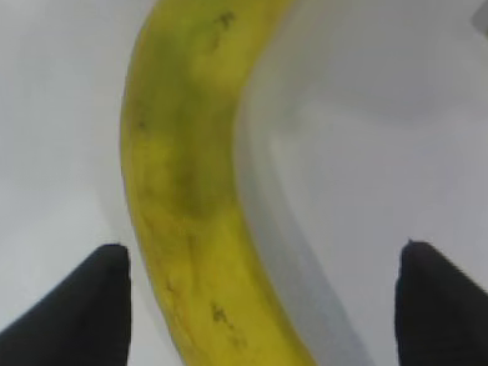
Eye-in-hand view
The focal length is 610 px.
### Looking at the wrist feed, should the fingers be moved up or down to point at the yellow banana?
I'd say up.

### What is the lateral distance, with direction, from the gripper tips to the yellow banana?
Probably 1.5 cm to the left.

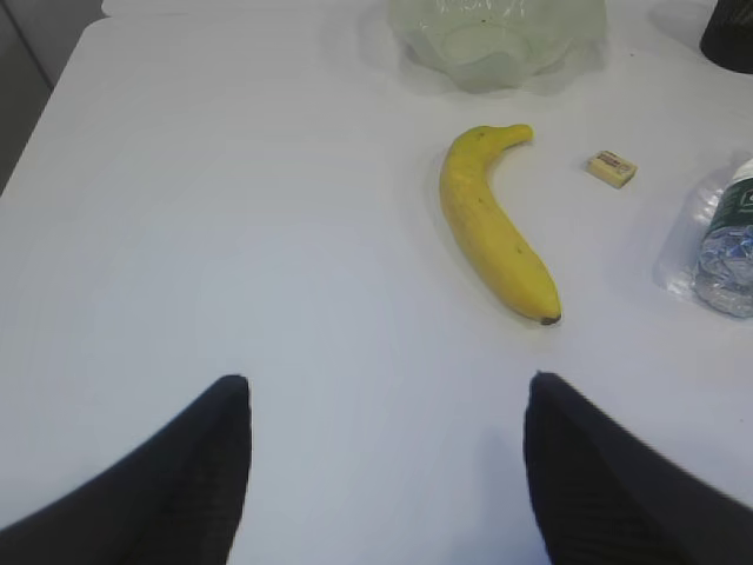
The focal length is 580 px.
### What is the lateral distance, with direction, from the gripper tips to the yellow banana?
Probably 8.3 cm to the right.

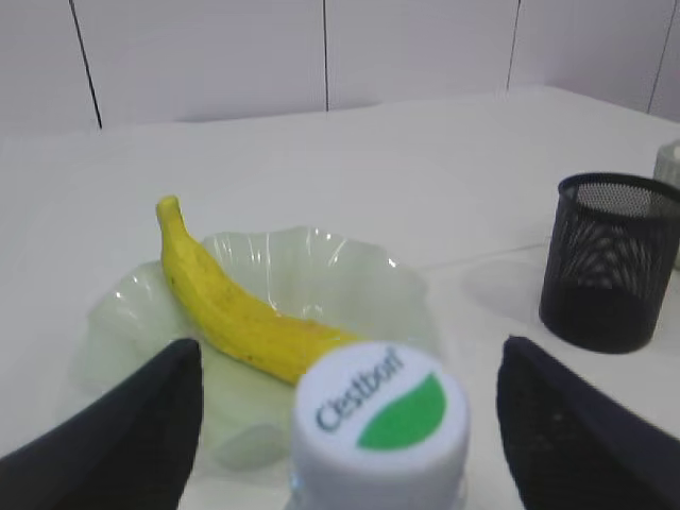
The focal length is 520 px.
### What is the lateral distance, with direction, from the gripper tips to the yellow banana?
Probably 4.1 cm to the left.

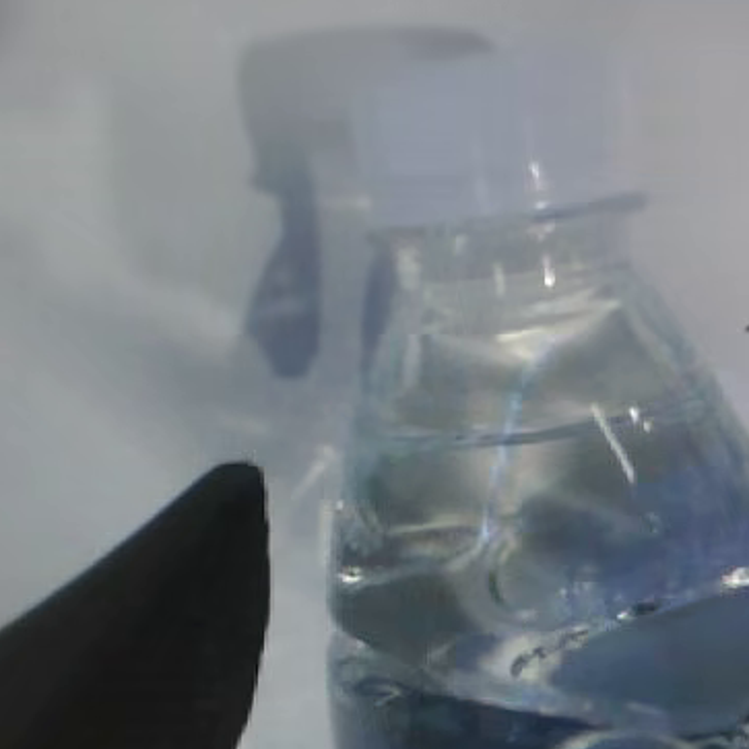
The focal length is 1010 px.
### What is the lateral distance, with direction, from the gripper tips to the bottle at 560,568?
Probably 0.3 cm to the right.

